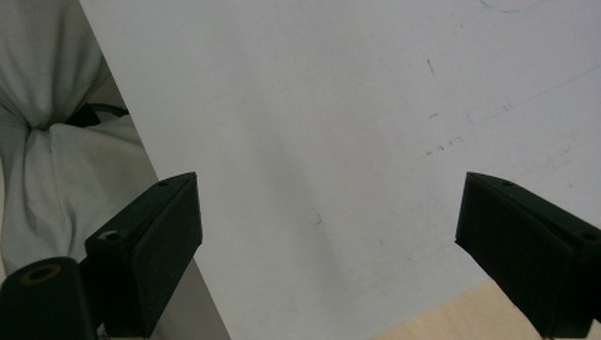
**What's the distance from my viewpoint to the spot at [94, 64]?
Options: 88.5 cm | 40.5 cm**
40.5 cm

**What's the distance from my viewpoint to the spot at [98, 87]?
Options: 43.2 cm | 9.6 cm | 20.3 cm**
43.2 cm

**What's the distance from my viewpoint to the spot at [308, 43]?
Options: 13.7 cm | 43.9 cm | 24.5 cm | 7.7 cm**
24.5 cm

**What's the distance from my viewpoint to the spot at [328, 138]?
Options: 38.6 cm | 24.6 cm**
24.6 cm

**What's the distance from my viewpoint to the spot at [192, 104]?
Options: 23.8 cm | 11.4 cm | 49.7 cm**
23.8 cm

